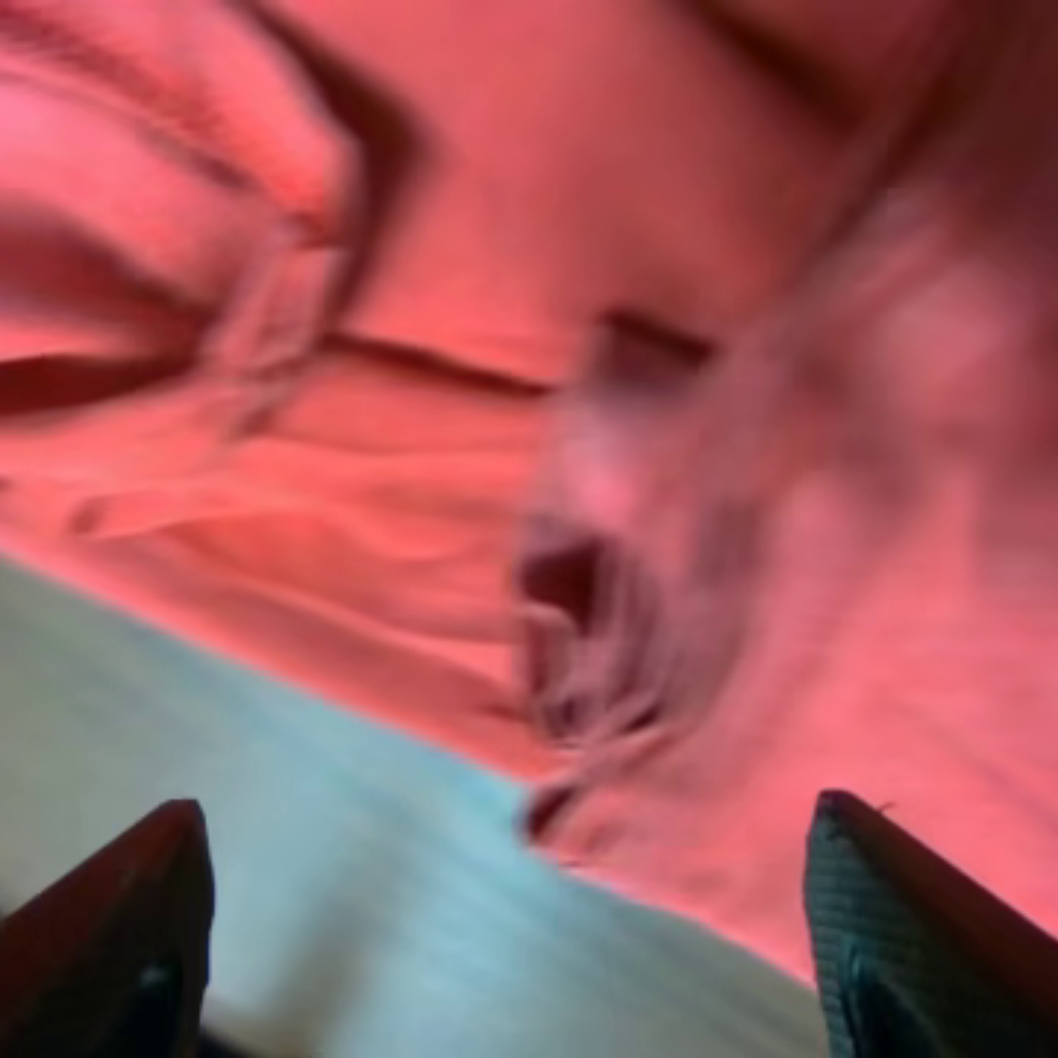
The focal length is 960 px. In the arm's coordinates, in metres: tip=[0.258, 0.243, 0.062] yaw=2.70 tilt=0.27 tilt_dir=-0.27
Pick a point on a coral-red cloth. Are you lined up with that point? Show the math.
Coral-red cloth: pixel (750, 395)
Where the gripper would land: (591, 622)
Error right in the image ≈ 0.018 m
Error up in the image ≈ 0.034 m
Image right, in the arm's axes = (cos(yaw), sin(yaw)) = (cos(2.70), sin(2.70)) = (-0.904, 0.427)
Image up, in the arm's axes = (-sin(yaw), cos(yaw)) = (-0.427, -0.904)
Move = error right × image right + error up × image up = 0.018 × (-0.904, 0.427) + 0.034 × (-0.427, -0.904) = (-0.031, -0.023) m
Goal = tip + move = (0.258, 0.243) + (-0.031, -0.023) = (0.227, 0.220) m
Length of the move = √((-0.031)² + (-0.023)²) = 0.039 m
Lined up (within 0.02 m)? 0.039 ≥ 0.02, so no
